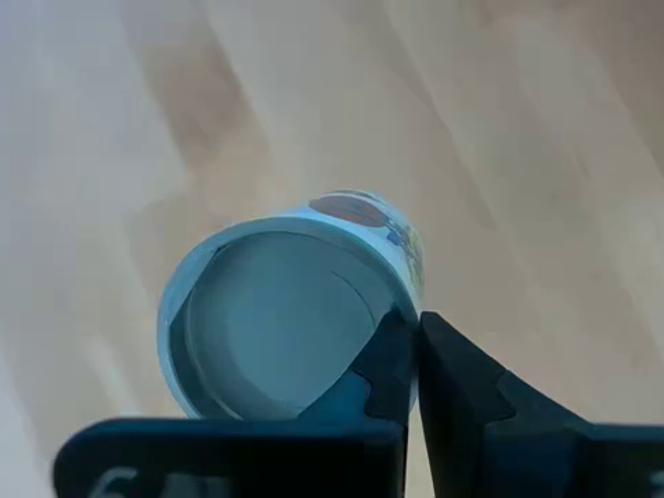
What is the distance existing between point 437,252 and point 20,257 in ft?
0.786

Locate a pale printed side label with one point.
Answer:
(379, 222)

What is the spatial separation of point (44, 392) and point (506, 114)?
303mm

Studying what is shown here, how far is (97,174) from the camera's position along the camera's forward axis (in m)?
0.269

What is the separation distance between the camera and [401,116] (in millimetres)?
249

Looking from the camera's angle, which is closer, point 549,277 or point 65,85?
point 549,277

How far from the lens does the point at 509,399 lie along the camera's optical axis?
0.062 metres

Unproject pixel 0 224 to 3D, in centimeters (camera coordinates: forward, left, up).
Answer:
(27.5, 19.2, 1.4)

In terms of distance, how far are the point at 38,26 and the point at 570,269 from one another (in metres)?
0.339

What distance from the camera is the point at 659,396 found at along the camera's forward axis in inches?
8.72

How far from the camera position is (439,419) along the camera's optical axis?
78 mm

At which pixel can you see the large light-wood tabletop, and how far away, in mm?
(585, 154), 235 mm

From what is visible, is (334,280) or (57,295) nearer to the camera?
(334,280)

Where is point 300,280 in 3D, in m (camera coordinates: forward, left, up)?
(0.114, 0.008, -0.008)

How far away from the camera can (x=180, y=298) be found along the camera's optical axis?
4.41 inches

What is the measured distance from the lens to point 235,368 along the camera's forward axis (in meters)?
0.121

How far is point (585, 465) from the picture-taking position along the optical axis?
3.5cm

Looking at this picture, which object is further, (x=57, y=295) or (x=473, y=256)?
(x=57, y=295)

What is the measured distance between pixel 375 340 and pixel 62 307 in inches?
9.53
